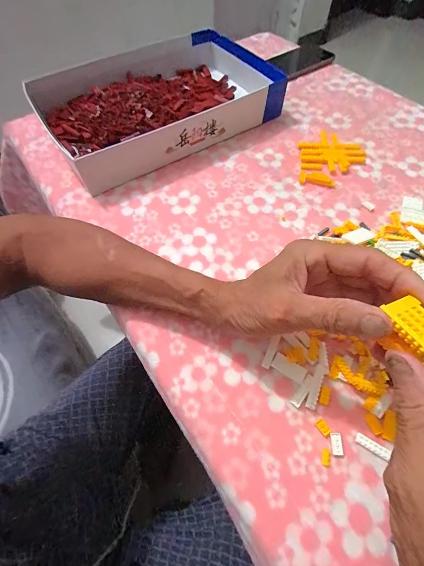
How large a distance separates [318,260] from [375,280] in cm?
3.9

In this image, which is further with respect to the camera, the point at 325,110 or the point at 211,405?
the point at 325,110

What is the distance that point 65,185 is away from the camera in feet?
1.26

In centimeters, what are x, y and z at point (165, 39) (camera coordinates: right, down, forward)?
(-8.2, -42.7, 48.1)

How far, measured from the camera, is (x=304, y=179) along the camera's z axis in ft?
1.31

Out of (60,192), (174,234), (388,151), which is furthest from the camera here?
(388,151)

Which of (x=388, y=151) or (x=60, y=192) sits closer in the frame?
(x=60, y=192)

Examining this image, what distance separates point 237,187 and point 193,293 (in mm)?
216

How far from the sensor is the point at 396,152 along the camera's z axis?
1.407 feet

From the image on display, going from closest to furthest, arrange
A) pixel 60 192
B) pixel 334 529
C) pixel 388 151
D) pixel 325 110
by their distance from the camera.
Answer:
pixel 334 529 → pixel 60 192 → pixel 388 151 → pixel 325 110

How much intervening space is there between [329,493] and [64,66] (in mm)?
620

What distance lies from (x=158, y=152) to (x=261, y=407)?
0.34m

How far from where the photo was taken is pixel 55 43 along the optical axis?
1.174 feet

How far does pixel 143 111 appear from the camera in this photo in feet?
1.40

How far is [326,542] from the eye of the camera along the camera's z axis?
20.2cm

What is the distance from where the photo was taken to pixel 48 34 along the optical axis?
1.100 feet

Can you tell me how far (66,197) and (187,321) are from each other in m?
0.25

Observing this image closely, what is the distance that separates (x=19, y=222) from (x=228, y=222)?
23.1 centimetres

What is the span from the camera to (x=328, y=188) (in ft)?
1.27

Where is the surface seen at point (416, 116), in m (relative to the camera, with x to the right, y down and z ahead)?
(0.355, -0.289, 0.474)

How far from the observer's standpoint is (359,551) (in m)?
0.20

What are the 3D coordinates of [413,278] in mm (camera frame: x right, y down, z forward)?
(126, -3, 170)

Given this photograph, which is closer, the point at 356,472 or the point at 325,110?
the point at 356,472
